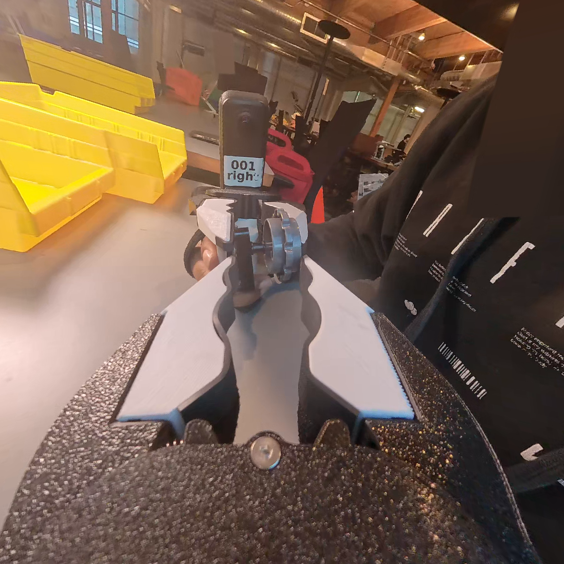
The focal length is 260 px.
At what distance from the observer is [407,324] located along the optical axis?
258mm

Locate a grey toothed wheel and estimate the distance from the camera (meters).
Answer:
(282, 244), 0.132 meters

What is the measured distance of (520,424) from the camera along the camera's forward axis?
17.1 cm

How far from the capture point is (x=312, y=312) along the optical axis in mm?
103

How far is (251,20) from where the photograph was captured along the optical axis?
183.23 inches

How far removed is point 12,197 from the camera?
0.229 metres

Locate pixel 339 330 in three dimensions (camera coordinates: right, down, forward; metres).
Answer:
(0.019, 0.016, 0.088)

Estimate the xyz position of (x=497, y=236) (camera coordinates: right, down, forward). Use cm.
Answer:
(16.3, -3.4, 20.5)

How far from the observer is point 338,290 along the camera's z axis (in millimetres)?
107

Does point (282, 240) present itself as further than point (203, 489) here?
Yes

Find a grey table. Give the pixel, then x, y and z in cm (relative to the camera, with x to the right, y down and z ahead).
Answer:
(62, 312), at (-19.4, 2.7, 22.4)

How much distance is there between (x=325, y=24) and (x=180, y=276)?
4.224m

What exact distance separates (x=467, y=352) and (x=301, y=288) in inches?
6.31

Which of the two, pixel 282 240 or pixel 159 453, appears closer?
pixel 159 453

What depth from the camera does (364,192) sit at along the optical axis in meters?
3.139

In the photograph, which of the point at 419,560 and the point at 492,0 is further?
the point at 492,0

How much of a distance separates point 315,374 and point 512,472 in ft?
0.619

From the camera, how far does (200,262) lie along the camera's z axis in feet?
0.820

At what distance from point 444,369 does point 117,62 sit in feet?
14.478
